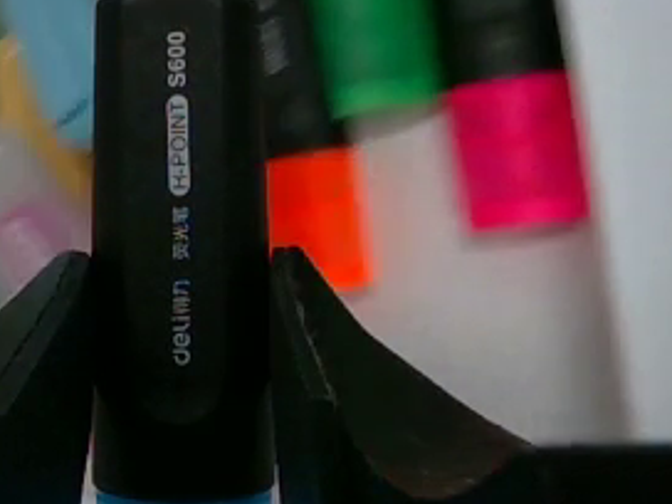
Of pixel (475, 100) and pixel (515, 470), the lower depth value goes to pixel (515, 470).
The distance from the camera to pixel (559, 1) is 9 inches.
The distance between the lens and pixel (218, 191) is 5 inches.
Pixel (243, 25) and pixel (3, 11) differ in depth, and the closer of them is pixel (243, 25).
